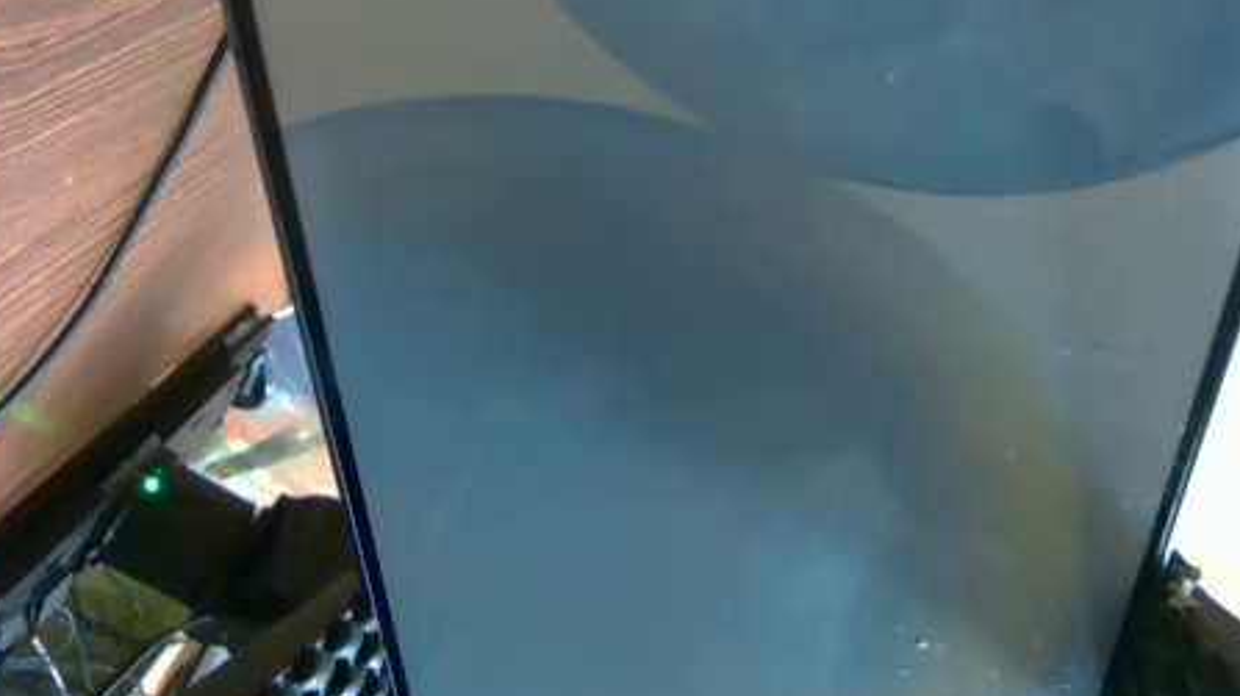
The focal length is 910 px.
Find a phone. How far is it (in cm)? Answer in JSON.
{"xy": [780, 142], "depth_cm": 6.8}
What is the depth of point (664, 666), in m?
0.094
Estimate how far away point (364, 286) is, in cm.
7.4
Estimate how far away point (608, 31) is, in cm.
6.5
